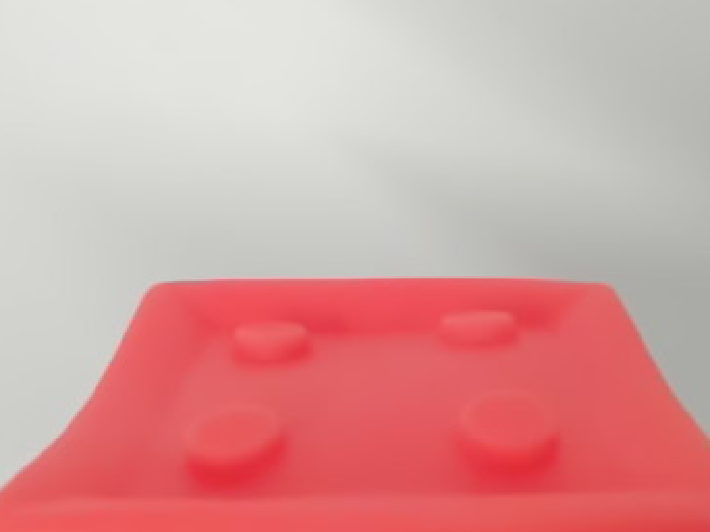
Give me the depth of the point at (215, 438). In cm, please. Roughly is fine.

8

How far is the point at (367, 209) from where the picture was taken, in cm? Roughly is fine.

22

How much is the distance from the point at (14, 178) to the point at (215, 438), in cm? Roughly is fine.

16

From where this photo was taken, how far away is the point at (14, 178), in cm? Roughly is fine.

22

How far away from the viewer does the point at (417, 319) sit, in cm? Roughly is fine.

11

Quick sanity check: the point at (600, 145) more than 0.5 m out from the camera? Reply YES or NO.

NO.

